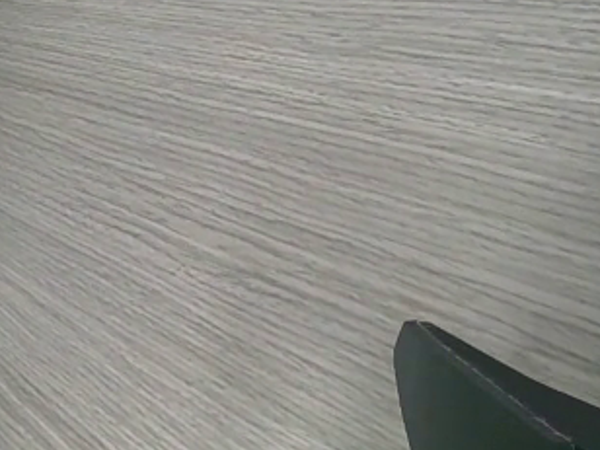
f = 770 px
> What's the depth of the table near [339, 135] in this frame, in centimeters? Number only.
23.2
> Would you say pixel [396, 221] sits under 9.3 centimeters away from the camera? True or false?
False.
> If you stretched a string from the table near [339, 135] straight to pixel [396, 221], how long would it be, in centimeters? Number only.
3.4
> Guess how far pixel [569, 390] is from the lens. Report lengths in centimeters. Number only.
18.1
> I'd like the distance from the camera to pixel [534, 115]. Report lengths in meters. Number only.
0.196
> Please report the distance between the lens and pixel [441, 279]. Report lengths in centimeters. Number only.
20.5
